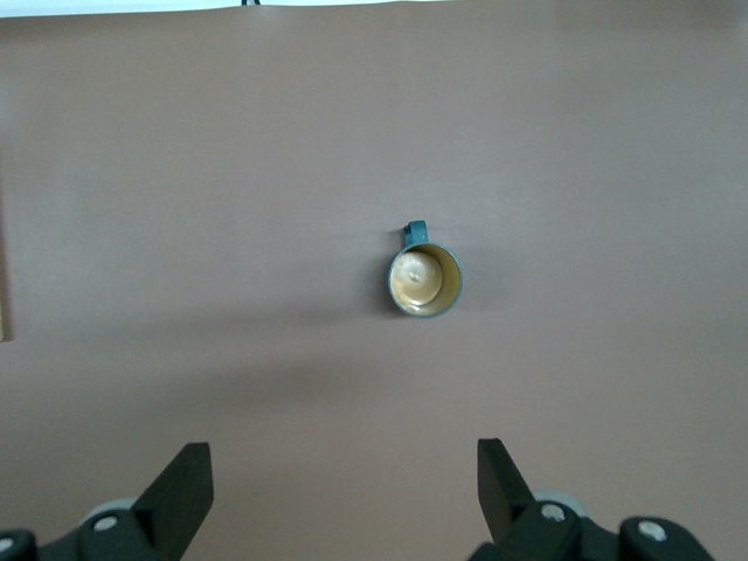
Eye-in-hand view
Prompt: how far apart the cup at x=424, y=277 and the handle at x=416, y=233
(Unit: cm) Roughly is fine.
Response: 8cm

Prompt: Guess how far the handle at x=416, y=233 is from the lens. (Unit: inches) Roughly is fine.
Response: 21in

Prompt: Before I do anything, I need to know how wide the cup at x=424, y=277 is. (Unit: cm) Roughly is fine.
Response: 9cm

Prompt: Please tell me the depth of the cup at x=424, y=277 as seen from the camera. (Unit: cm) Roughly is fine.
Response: 58cm

